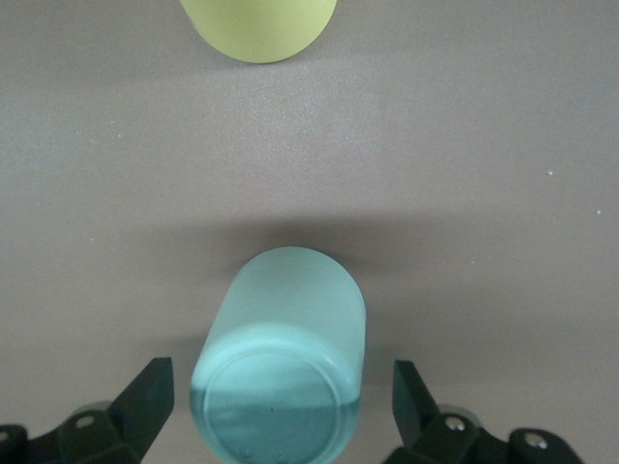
How far is the mint green cup at (280,359) from my fingertips? Tell me briefly.
Answer: I'd put it at 0.055 m.
